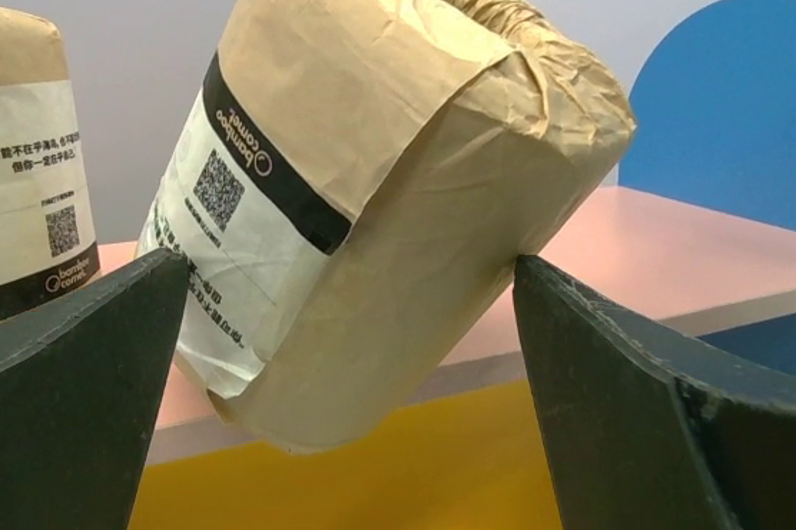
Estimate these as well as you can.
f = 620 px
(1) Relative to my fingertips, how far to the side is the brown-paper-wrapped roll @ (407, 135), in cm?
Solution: 1.2 centimeters right
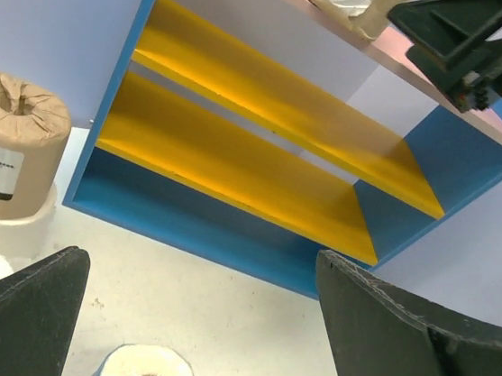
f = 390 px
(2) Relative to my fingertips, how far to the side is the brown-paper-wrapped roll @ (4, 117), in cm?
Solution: 18.6 centimeters left
